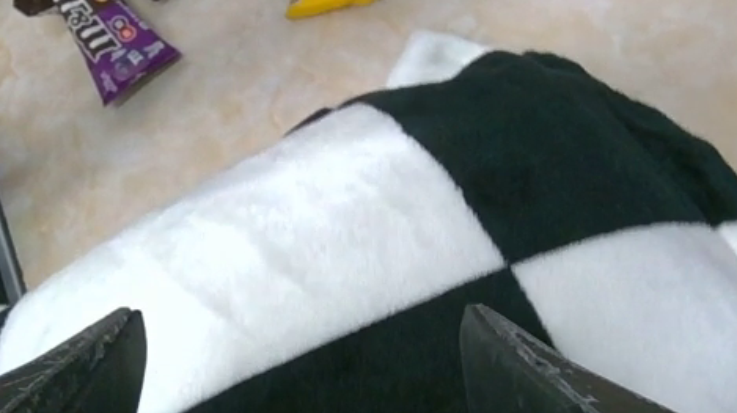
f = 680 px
### How far are you from the black-and-white checkered plush cushion located at 498,187? Measure from the fingertips. Give it in mm. Digits only.
92

### Sideways move to line up with the purple candy bag located at 128,54, please. Give it in mm.
126 left

### How far does the TCP still need to travel forward to reach the level of the purple candy bag located at 128,54 (mm)? Digits only.
308

